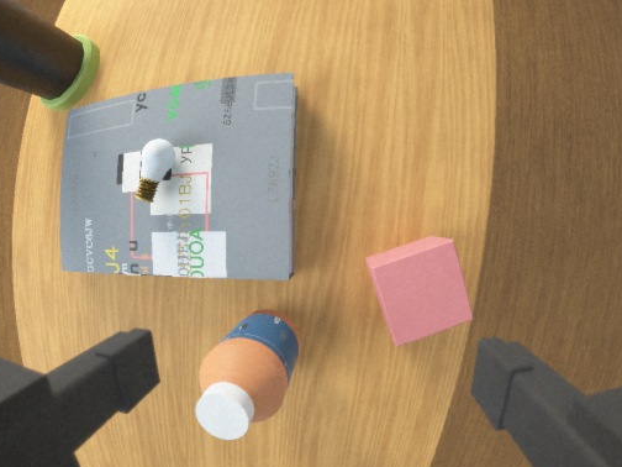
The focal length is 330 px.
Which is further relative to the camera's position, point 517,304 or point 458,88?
point 517,304

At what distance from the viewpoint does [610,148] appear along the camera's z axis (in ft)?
3.466

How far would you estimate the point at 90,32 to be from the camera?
28.3 cm

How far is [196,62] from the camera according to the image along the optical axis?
271mm

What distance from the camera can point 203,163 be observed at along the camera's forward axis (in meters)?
0.243

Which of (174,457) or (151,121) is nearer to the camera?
(151,121)

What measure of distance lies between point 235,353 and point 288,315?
9.2 cm

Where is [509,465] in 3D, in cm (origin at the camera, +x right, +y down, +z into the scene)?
(97.5, 114.9, 114.4)

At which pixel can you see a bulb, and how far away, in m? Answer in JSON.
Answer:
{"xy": [154, 168], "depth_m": 0.224}

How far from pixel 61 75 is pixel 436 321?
16.00 inches

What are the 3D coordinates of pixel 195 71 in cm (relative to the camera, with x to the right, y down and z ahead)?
(-10.9, -15.2, 27.2)

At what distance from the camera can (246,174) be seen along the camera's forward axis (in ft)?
0.788

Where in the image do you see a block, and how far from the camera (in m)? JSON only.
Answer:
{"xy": [420, 288], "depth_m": 0.203}

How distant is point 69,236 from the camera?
0.259 m

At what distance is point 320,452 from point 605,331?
1634mm

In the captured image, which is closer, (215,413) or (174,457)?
(215,413)

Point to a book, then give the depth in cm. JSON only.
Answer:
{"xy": [201, 190], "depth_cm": 24.4}

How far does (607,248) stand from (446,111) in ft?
4.893

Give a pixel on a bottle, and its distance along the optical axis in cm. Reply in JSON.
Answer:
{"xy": [247, 373], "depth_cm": 17.2}

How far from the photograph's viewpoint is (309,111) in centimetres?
26.3

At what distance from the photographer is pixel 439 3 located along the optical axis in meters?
0.248
